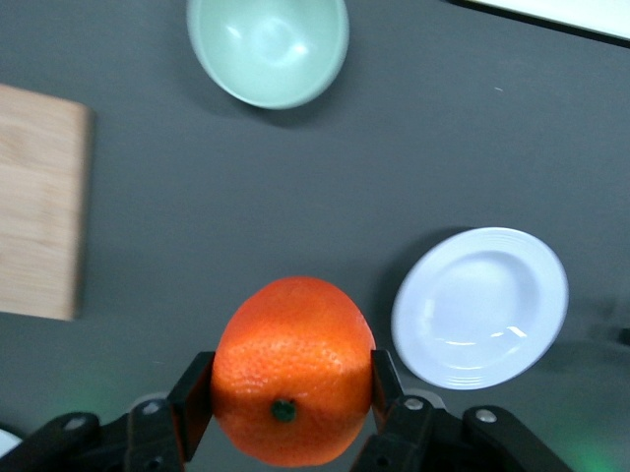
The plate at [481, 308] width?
8.9 inches
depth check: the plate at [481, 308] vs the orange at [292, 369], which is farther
the plate
